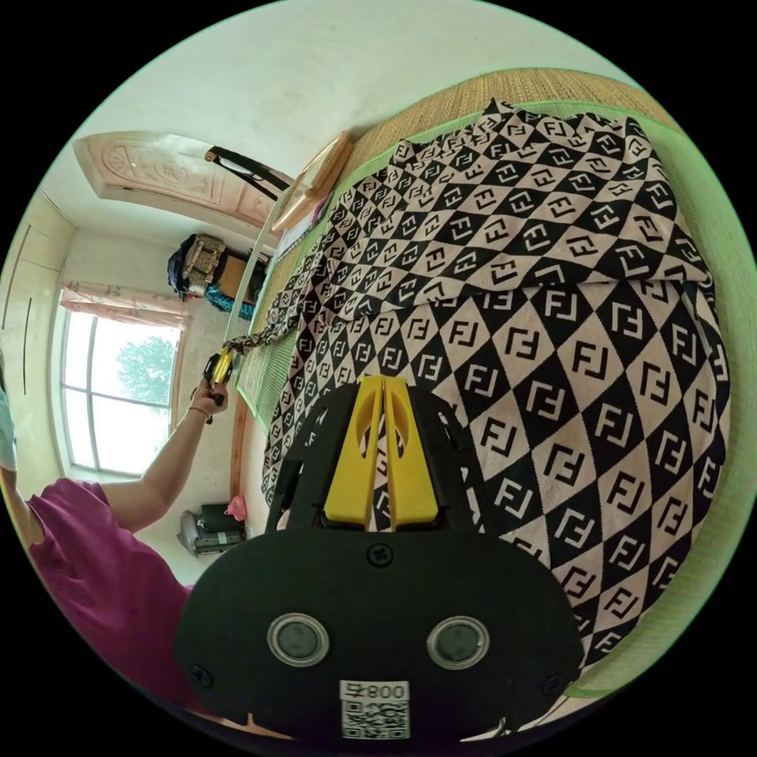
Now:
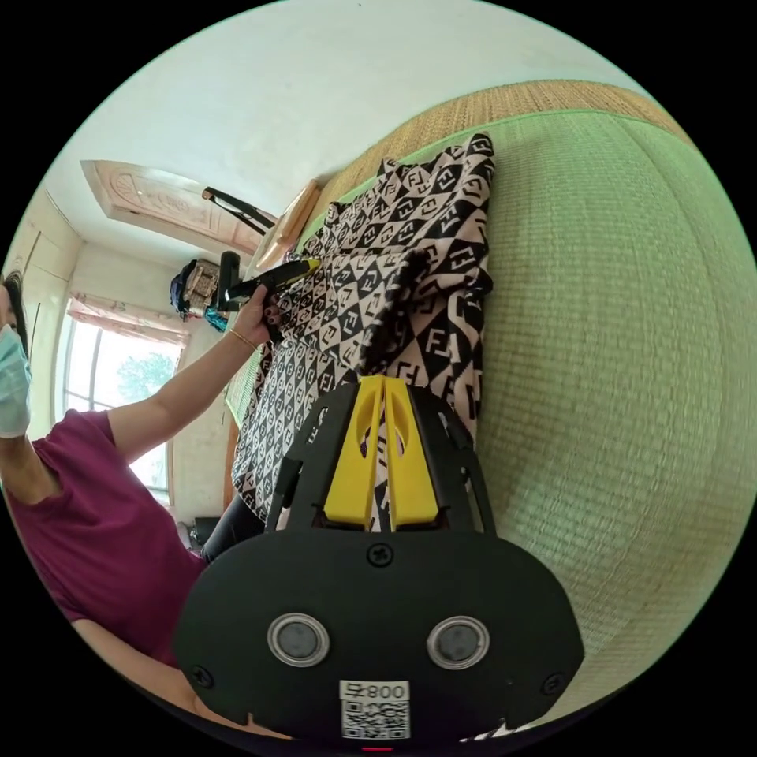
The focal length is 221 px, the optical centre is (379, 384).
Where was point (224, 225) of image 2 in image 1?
[228, 192]
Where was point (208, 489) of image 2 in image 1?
[214, 475]
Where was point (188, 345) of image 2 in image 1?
[188, 327]
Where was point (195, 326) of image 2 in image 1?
[195, 306]
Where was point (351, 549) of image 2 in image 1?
on the gripper
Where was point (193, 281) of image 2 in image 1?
[193, 257]
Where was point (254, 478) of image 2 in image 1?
hidden
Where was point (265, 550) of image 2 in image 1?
on the gripper
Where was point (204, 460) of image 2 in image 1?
[209, 447]
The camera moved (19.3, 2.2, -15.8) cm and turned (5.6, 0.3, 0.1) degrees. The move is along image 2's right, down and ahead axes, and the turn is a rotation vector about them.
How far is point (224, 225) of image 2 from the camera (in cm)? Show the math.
Same point in image 1: (228, 192)
Lens distortion: too large to triangulate
Depth ≈ 152.3 cm
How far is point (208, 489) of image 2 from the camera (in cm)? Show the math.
Same point in image 1: (214, 475)
Lens distortion: too large to triangulate
Depth ≈ 332.7 cm
